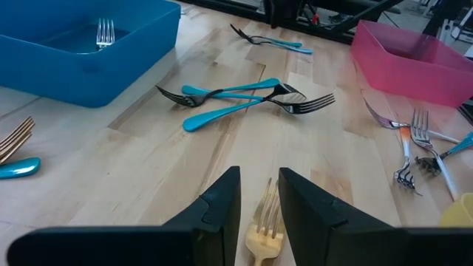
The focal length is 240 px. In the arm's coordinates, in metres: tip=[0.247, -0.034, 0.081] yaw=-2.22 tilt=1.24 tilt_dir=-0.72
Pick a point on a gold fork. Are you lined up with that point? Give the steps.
Gold fork: at (264, 226)
Spot straight below the gripper: (226, 264)
Gap right in the picture ≈ 0.028 m
Gap up in the picture ≈ 0.030 m
Picture right, in the arm's axes = (cos(yaw), sin(yaw)) = (cos(-2.22), sin(-2.22)) = (-0.605, -0.797)
Picture up, in the arm's axes = (-sin(yaw), cos(yaw)) = (0.797, -0.605)
Move = gap right * picture right + gap up * picture up = 0.028 * (-0.605, -0.797) + 0.030 * (0.797, -0.605) = (0.007, -0.040) m
Goal = tip + move = (0.247, -0.034) + (0.007, -0.040) = (0.254, -0.074) m
Distance to move = sqrt(0.007^2 + (-0.040)^2) = 0.041 m
Lined up (within 0.02 m)? 0.041 >= 0.02, so no
